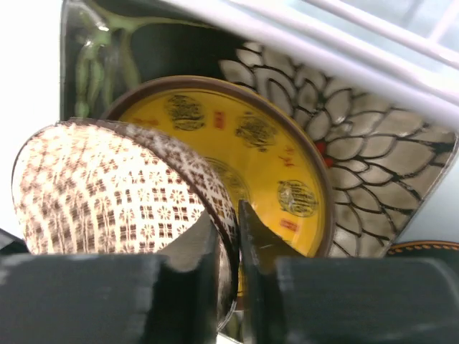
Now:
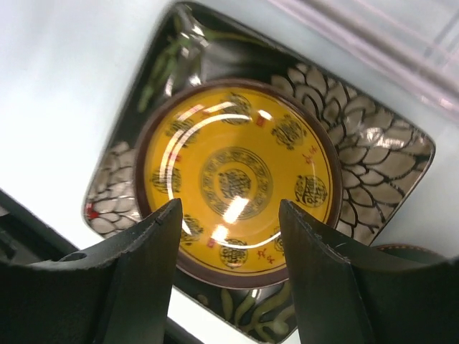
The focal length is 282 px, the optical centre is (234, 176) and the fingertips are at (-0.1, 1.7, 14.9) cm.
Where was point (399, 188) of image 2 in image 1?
[413, 189]
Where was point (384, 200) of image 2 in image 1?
[394, 204]
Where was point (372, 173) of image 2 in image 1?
[375, 170]
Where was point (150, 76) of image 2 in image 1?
[76, 91]
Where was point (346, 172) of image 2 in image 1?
[341, 170]
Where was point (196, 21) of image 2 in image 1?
[105, 11]
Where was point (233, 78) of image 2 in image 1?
[169, 77]
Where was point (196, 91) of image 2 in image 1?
[131, 99]
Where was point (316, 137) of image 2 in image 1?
[289, 136]
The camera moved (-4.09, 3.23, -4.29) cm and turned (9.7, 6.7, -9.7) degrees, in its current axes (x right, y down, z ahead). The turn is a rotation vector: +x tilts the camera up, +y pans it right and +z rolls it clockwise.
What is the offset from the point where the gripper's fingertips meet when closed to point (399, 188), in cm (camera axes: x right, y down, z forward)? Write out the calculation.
Match in image 1: (413, 189)
Lens distortion: small
Corrected for the turn = (413, 189) rotated by (-9.7, -6.7, 9.7) degrees = (366, 262)
Disparity in y = 262 - 188 = 74 px
Pixels from centre = 262 - 176 = 86 px
Depth = (focal length * move down - pixels from centre * move ahead) / disparity = (282 * 3.23 - 86 * (-4.29)) / 74 = (910.86 - (-368.94)) / 74 = 1279.8 / 74 = 17.3 cm
Right of the camera = (x - centre x) * depth / focal length = (399 - 234) * 17.3 / 282 = 10.1 cm
Down from the camera = (y - centre y) * depth / focal length = (188 - 176) * 17.3 / 282 = 0.7 cm
Offset = (right, down, depth) - fingertips = (10.1, 0.7, 17.3) - (-0.1, 1.7, 14.9) = (10.2, -1.0, 2.4) cm
If I closed now, would that point be between the fingertips? no
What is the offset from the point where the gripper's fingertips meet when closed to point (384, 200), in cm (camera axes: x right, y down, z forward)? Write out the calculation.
Match in image 1: (394, 204)
Lens distortion: small
Corrected for the turn = (394, 204) rotated by (-9.7, -6.7, 9.7) degrees = (347, 274)
Disparity in y = 274 - 200 = 74 px
Pixels from centre = 274 - 176 = 98 px
Depth = (focal length * move down - pixels from centre * move ahead) / disparity = (282 * 3.23 - 98 * (-4.29)) / 74 = (910.86 - (-420.42)) / 74 = 1331.28 / 74 = 18.0 cm
Right of the camera = (x - centre x) * depth / focal length = (384 - 234) * 18.0 / 282 = 9.6 cm
Down from the camera = (y - centre y) * depth / focal length = (200 - 176) * 18.0 / 282 = 1.5 cm
Offset = (right, down, depth) - fingertips = (9.6, 1.5, 18.0) - (-0.1, 1.7, 14.9) = (9.7, -0.2, 3.1) cm
If I closed now, would that point be between the fingertips? no
